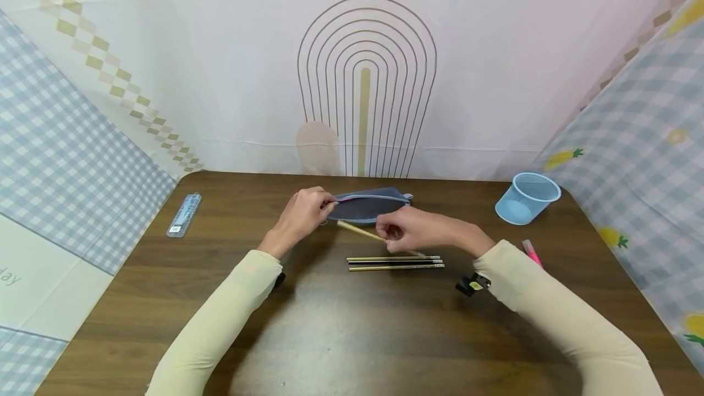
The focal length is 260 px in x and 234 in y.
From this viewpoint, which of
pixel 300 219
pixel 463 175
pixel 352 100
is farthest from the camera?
pixel 463 175

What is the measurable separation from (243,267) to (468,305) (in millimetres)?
396

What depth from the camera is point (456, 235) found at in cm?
37.3

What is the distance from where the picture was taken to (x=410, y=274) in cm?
51.3

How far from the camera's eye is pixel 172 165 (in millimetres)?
651

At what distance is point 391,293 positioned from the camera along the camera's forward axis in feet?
1.594

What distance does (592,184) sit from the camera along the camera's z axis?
617 mm

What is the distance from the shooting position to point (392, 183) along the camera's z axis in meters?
0.686

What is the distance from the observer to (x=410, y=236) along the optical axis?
39.8cm

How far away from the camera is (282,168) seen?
27.33 inches

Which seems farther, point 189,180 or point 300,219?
point 189,180

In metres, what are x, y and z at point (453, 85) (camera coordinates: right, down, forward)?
(0.184, -0.221, 0.465)

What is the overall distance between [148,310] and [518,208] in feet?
2.514

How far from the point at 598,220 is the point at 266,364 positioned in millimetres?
753

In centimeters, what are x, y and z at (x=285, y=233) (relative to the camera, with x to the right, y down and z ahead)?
(-10.7, 6.5, 43.4)

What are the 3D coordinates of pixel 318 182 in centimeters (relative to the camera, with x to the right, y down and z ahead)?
(-8.2, -4.6, 69.2)

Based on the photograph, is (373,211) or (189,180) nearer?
(373,211)

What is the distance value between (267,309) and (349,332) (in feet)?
0.503

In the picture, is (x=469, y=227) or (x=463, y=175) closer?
(x=469, y=227)

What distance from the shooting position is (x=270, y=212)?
24.63 inches

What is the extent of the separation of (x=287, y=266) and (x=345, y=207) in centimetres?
19.0

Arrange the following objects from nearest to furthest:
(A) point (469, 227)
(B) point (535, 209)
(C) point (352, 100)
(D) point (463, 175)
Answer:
(A) point (469, 227) < (C) point (352, 100) < (B) point (535, 209) < (D) point (463, 175)

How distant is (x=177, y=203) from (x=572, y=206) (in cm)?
95.8
